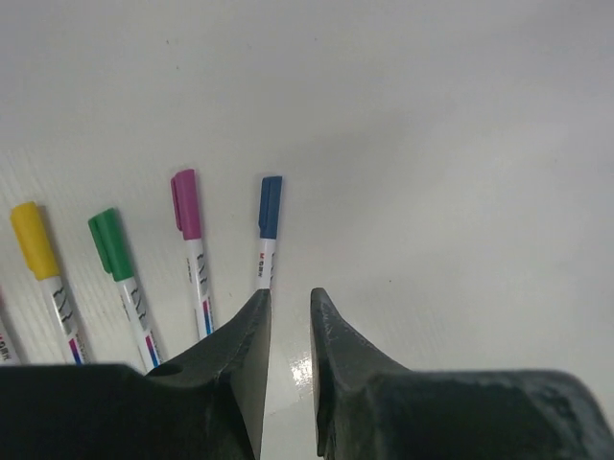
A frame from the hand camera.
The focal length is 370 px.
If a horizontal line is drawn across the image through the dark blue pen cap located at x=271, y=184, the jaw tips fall below it.
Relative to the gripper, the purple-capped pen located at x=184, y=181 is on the left.
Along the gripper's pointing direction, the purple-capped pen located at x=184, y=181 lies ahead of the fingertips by 8.9 centimetres.
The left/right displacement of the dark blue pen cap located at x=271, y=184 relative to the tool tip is 1.6 centimetres to the left.
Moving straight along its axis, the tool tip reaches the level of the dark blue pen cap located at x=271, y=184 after 10.0 centimetres.
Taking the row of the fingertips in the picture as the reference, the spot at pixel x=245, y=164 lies above it.
